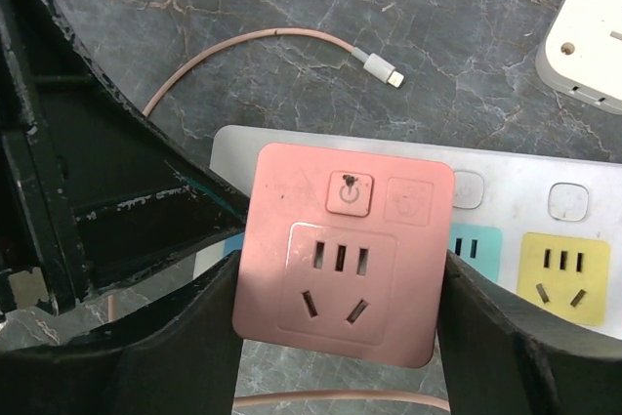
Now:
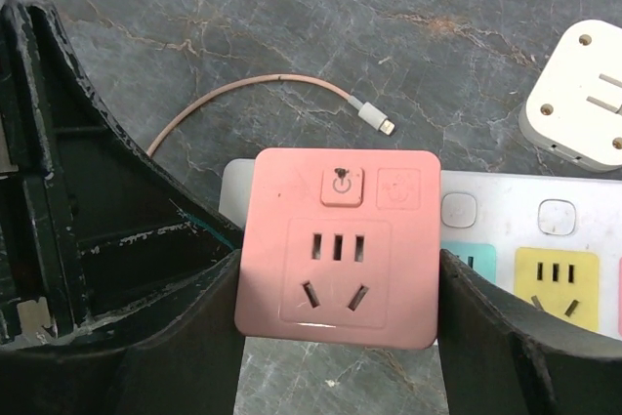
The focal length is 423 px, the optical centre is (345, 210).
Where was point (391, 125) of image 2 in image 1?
[399, 77]
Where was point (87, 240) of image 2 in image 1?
[82, 205]
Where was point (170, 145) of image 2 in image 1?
[162, 113]
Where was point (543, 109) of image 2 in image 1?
[563, 49]
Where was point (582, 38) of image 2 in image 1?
out of view
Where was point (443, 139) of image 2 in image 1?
[456, 88]
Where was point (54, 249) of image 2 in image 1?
[50, 218]
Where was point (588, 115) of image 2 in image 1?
[612, 52]
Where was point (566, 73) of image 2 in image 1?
[587, 8]
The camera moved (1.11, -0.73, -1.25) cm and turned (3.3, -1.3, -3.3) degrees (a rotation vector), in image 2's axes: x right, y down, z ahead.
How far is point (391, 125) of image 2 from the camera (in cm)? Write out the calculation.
Same point in image 1: (399, 77)
Lens distortion: small
With the camera's turn undone = (399, 77) rotated by (-3.3, 1.3, 3.3) degrees = (415, 106)
Parallax in x = 415 − 391 = 24 px
Pixels from centre = 415 − 345 = 70 px
Depth = (focal length × move right − pixels from centre × move ahead) ÷ parallax = (423 × 1.11 − 70 × (-1.25)) ÷ 24 = (469.53 − (-87.5)) ÷ 24 = 557.03 ÷ 24 = 23.2 cm
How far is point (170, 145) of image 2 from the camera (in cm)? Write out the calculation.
Same point in image 1: (162, 113)
Lens distortion: small
With the camera's turn undone = (162, 113) rotated by (-3.3, 1.3, 3.3) degrees = (180, 129)
Parallax in y = 129 − 145 = -16 px
Pixels from centre = 129 − 210 = -81 px
Depth = (focal length × move down − pixels from centre × move ahead) ÷ parallax = (423 × (-0.73) − (-81) × (-1.25)) ÷ (-16) = (-308.79 − 101.25) ÷ (-16) = -410.04 ÷ (-16) = 25.6 cm
